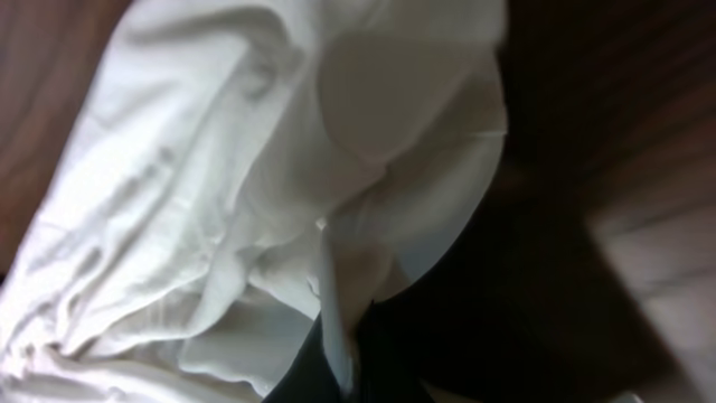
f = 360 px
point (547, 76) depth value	8.2 centimeters
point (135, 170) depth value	15.1 centimeters
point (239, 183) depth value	12.7 centimeters
